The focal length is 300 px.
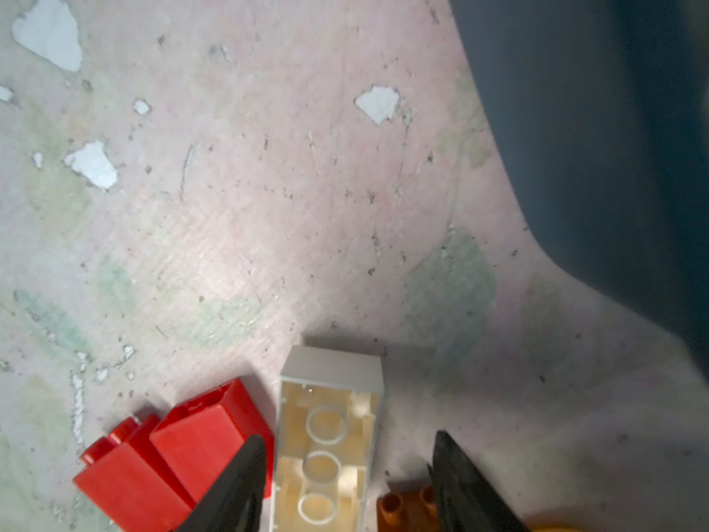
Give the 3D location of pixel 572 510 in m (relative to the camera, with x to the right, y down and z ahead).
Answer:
(0.091, 0.096, 0.124)

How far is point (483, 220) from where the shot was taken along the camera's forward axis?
0.324 ft

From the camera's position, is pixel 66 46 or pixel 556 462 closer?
pixel 66 46

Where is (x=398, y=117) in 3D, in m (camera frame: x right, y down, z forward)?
(0.013, -0.042, 0.092)

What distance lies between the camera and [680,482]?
0.120 meters

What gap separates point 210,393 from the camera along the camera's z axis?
0.369 ft

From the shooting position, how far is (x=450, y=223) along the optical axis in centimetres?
9.9

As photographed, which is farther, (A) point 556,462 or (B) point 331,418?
(A) point 556,462

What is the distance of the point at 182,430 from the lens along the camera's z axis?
10.1 cm

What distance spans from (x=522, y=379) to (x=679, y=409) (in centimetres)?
6.0

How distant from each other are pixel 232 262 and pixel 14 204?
76 millimetres

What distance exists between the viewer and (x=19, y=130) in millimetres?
94

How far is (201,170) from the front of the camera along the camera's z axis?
0.315ft

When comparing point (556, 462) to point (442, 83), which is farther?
point (556, 462)

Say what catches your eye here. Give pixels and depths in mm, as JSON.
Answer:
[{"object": "brown lego", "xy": [406, 509], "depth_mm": 115}, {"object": "cream-white oblong lego", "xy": [328, 442], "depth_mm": 94}, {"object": "red lego", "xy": [196, 438], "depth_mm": 101}]

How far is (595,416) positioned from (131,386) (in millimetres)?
180

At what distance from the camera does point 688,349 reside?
10.7 cm

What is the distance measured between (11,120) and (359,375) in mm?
134
